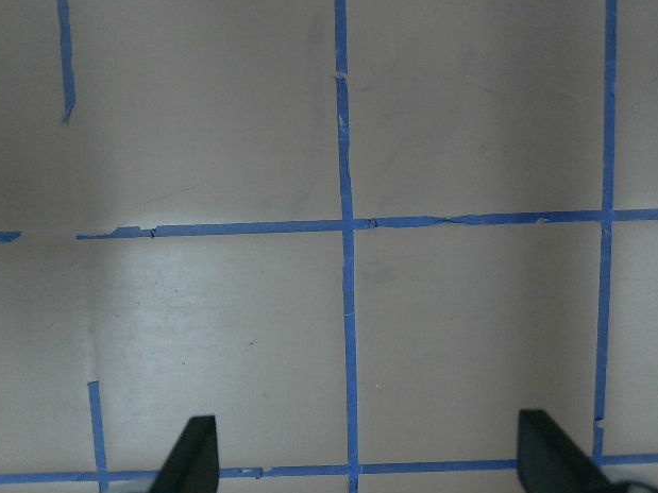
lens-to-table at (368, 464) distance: 48.2 cm
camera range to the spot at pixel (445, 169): 44.8 cm
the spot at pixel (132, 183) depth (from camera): 44.9 cm
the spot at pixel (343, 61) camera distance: 43.7 cm
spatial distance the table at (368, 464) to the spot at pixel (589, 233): 30.3 cm
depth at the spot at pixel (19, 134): 44.3 cm
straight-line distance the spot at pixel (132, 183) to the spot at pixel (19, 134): 10.9 cm
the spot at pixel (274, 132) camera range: 44.4 cm
